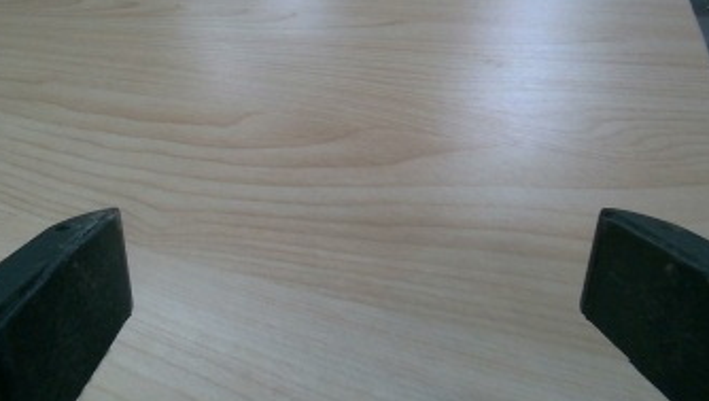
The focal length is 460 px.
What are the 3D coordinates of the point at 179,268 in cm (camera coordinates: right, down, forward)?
(-6.4, 2.5, 16.3)

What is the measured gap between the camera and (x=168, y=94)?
0.767 feet

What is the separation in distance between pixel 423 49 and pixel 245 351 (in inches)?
7.11

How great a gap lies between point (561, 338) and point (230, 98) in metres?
0.178

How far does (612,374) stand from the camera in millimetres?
136

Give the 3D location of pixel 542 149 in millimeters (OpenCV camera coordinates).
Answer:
(77, -21, 196)

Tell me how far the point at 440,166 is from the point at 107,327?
0.142 m

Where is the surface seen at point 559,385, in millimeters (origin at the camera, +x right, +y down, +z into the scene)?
(57, 52, 134)

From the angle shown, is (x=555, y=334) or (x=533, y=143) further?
(x=533, y=143)

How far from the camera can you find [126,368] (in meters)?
0.138

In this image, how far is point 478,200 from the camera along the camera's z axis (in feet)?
0.588

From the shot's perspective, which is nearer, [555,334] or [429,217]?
[555,334]

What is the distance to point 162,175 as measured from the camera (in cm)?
19.5

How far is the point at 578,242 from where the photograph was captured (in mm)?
165

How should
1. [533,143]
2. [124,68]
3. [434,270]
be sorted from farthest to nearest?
[124,68] → [533,143] → [434,270]

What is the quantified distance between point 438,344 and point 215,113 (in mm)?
150

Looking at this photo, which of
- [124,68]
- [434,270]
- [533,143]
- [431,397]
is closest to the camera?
[431,397]

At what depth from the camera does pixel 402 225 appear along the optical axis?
0.567ft

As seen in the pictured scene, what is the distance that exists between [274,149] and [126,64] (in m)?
0.124

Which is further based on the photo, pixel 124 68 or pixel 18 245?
pixel 124 68

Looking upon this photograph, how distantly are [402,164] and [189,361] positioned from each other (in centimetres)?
11.0

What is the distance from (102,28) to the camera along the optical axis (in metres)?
0.287

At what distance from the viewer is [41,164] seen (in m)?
0.203
